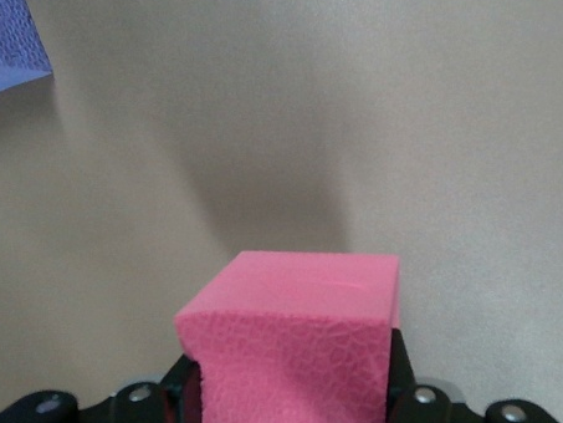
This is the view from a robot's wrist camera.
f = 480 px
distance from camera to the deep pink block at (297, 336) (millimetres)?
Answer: 125 millimetres
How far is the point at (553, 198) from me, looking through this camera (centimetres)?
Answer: 23 centimetres
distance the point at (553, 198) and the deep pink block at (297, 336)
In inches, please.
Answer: 7 inches
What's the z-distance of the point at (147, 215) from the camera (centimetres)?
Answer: 27 centimetres
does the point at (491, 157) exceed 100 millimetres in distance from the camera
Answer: yep
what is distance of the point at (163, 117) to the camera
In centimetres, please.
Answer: 26 centimetres
